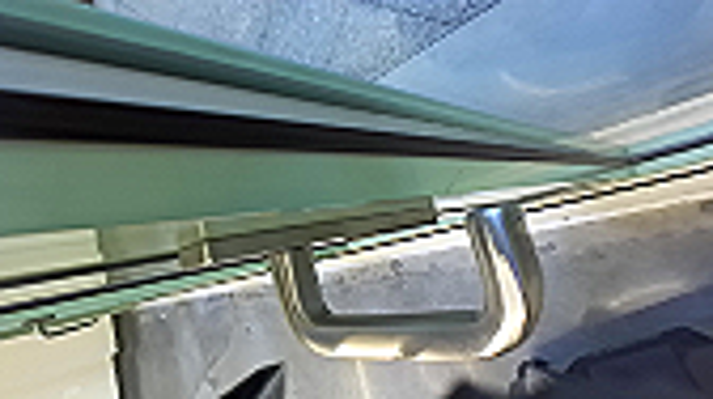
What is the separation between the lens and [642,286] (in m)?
0.959

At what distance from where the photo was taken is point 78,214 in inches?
4.75

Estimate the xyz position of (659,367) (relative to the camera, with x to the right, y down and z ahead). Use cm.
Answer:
(59.7, 33.0, 75.2)

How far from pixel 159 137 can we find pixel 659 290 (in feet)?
3.871

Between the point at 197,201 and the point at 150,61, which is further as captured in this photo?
the point at 197,201

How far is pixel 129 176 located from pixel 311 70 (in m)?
0.069

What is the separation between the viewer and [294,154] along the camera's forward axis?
131 millimetres

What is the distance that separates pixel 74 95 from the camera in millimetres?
84

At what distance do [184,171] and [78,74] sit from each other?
36 mm

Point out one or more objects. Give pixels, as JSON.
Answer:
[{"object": "curved handle", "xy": [405, 337]}]

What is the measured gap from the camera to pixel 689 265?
898 millimetres

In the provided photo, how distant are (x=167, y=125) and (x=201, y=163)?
0.019m

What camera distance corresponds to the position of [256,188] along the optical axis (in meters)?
0.147

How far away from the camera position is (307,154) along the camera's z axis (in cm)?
13.5

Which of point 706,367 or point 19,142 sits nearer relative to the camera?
point 19,142

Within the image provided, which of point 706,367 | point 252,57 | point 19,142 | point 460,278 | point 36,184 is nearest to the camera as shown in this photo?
point 19,142

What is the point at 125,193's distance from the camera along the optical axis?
0.121m

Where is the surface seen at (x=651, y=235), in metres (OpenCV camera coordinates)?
(0.728, 0.089, 0.944)
